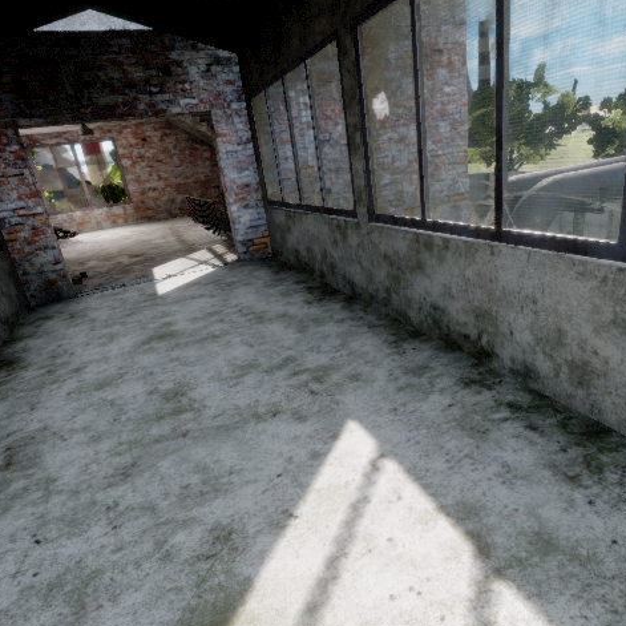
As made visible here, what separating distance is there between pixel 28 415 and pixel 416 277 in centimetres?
292

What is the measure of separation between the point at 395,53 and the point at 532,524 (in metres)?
7.34

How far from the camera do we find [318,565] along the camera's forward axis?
1565mm

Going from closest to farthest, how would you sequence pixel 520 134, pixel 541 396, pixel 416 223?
pixel 541 396 → pixel 416 223 → pixel 520 134

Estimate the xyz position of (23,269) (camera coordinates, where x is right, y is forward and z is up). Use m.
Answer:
(-3.81, 5.83, 0.58)

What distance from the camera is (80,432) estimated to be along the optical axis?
2706 mm

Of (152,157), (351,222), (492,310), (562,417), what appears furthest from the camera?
(152,157)

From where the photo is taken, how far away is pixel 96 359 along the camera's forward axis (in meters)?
3.82

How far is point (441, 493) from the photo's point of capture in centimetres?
178

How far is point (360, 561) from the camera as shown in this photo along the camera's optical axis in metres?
1.55

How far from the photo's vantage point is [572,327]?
6.73 ft

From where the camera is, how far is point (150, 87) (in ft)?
19.0

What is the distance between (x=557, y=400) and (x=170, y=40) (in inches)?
246

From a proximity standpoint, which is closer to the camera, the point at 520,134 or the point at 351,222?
the point at 351,222

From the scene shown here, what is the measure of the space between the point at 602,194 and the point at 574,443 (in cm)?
580

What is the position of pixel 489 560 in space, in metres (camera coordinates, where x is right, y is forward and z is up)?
(0.63, 1.47, -0.87)

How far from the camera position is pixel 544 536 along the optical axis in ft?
4.98

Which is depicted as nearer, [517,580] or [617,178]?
[517,580]

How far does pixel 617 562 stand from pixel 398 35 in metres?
7.63

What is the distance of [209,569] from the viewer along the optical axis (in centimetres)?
163

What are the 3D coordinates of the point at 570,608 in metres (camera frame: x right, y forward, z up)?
(0.80, 1.27, -0.91)

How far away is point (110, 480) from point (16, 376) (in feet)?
6.93

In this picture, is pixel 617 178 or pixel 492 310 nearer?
pixel 492 310
